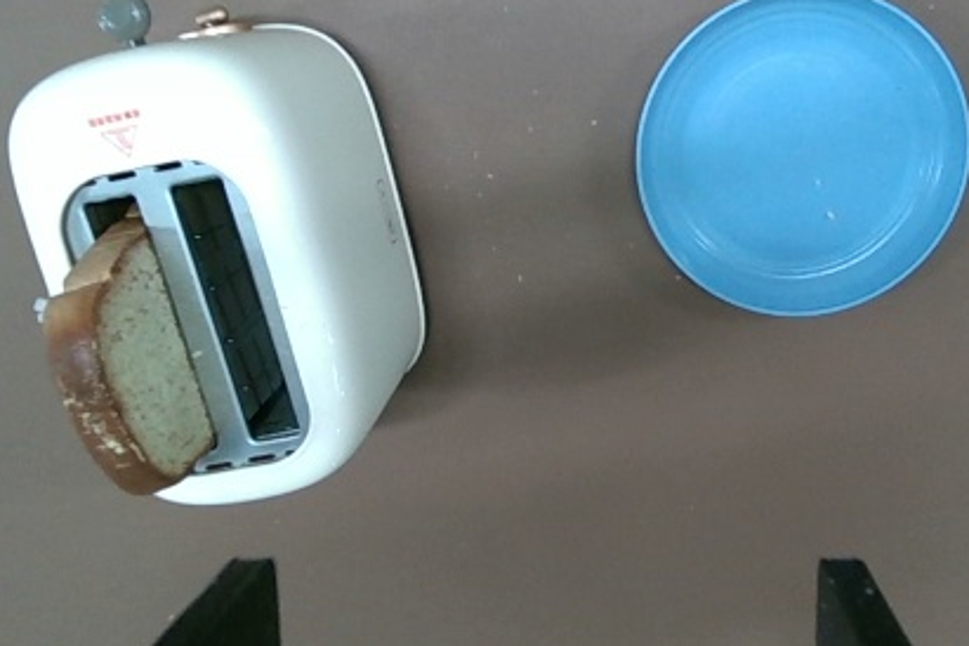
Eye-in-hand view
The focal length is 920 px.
Suppose the photo fades out column by column, beginning on the left. Is the toaster at (236, 128) gone before the middle of the picture?
(1) yes
(2) no
1
For someone facing the lens head-on, which arm, right or left, could reach the toaster at (236, 128) without crossing their body?
(1) right
(2) left
1
